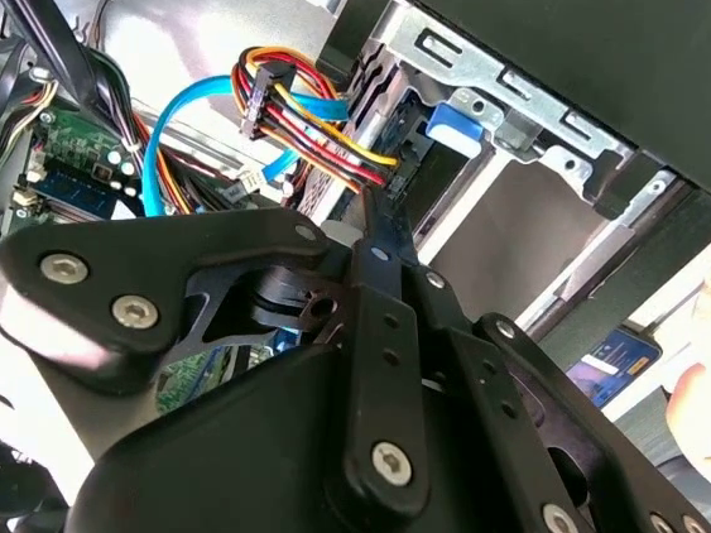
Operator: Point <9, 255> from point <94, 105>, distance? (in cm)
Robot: 18.1 cm
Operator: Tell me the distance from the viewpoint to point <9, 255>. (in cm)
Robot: 6.8 cm
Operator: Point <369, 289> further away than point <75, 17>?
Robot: no
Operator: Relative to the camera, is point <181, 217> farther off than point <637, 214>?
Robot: no
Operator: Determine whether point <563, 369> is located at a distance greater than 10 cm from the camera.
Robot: yes
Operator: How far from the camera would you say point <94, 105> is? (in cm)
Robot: 21.8 cm
